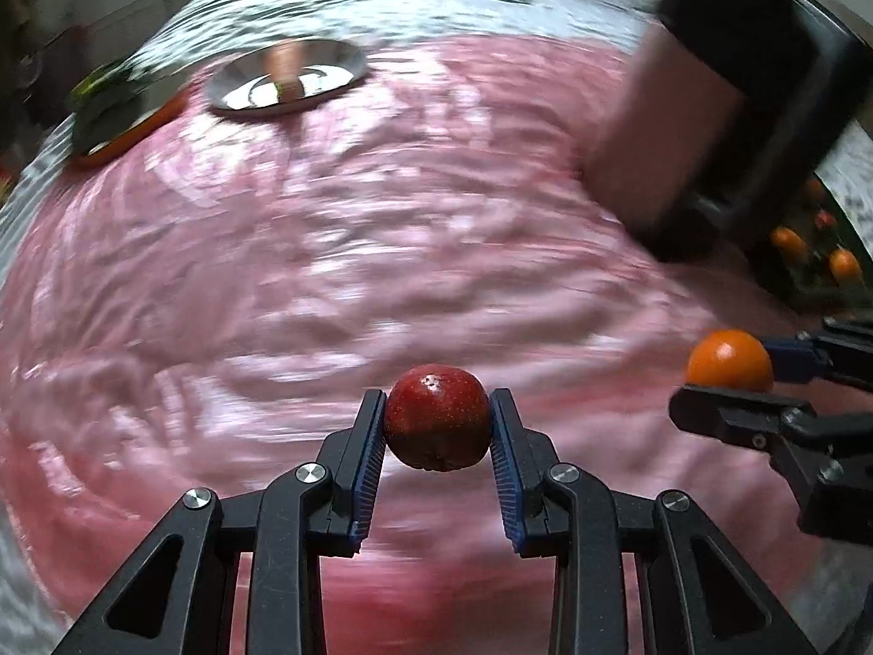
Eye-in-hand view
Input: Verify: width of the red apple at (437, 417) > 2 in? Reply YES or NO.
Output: NO
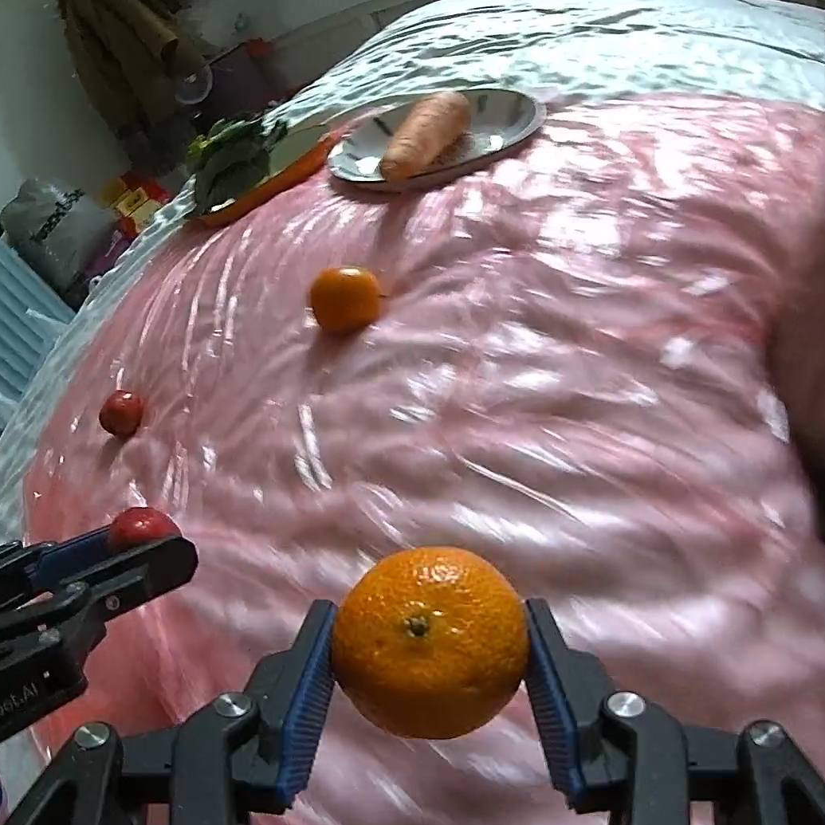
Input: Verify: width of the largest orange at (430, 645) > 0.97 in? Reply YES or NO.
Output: YES
